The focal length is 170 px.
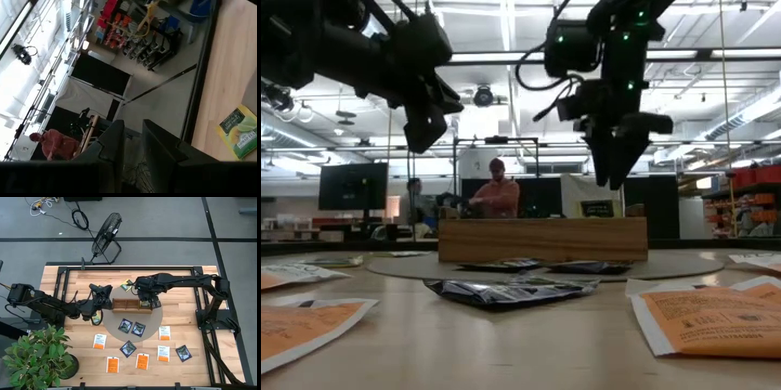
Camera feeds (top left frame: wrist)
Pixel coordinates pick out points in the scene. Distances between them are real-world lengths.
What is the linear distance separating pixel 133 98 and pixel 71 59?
2.12 m

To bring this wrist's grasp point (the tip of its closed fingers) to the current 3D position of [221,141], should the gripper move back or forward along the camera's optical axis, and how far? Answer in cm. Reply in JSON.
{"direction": "forward", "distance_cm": 21.1}

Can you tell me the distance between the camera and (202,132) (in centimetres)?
37.7

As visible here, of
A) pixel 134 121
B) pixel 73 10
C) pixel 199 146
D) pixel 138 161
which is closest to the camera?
pixel 199 146

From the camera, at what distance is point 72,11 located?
186.29 inches

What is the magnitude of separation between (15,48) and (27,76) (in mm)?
905

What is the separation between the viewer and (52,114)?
14.379ft

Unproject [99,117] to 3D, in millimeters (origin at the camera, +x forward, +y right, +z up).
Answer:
(2571, -440, -308)

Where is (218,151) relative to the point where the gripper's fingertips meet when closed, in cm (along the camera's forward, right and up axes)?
(20.8, 15.7, -7.9)

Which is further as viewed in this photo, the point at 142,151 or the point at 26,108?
the point at 26,108

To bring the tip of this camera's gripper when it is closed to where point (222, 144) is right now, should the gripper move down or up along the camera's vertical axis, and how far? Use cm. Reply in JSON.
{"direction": "down", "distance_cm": 6.6}

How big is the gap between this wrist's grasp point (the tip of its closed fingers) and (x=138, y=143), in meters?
2.66

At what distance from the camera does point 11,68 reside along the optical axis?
12.201 ft

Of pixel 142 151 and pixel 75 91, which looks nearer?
pixel 142 151

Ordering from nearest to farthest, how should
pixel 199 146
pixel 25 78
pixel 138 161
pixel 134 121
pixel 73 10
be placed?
pixel 199 146 → pixel 138 161 → pixel 134 121 → pixel 25 78 → pixel 73 10

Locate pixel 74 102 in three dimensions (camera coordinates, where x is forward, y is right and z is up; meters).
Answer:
(4.604, -1.473, -0.167)

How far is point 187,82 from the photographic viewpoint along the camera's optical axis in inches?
87.35

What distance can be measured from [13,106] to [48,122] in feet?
3.19

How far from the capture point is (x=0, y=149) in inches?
148.52

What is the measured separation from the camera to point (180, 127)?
1.97m

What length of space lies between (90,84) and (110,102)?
75.8 centimetres

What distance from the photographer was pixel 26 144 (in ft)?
12.71

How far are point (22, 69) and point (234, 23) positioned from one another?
15.204 ft

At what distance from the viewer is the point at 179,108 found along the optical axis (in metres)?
2.14

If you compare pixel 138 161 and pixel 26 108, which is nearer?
pixel 138 161

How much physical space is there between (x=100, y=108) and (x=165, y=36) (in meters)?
2.63

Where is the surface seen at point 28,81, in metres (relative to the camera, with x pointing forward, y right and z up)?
(4.438, -2.658, 0.406)
